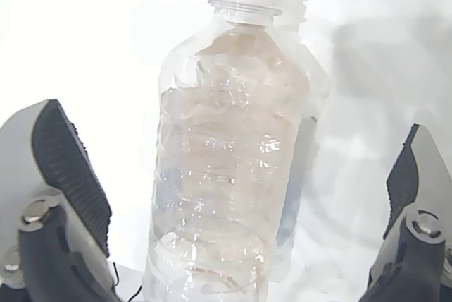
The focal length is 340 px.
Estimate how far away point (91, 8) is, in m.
0.20
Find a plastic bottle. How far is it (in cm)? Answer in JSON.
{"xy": [234, 97], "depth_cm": 13.7}
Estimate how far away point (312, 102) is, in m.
0.18
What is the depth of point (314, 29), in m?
0.17
